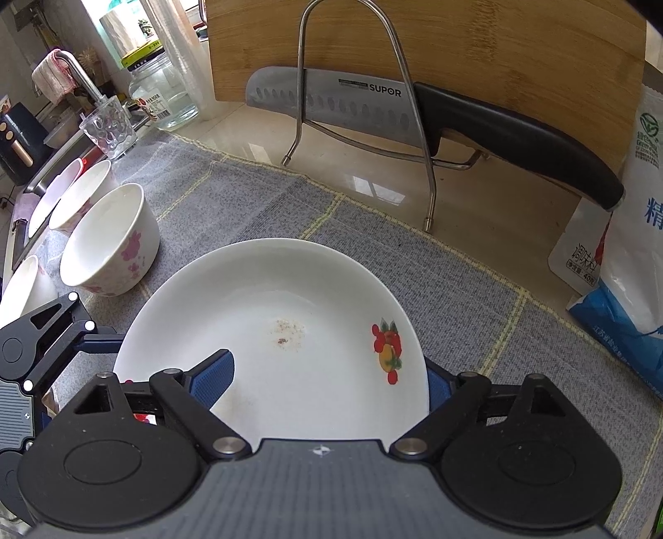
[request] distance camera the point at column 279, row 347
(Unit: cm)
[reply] 17 cm
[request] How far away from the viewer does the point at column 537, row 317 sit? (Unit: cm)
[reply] 15 cm
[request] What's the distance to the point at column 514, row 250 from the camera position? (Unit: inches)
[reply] 7 in
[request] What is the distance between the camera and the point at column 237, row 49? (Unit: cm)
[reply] 21 cm
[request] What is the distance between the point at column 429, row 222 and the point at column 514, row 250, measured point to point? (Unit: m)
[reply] 0.06 m
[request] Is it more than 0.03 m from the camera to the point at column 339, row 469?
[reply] yes
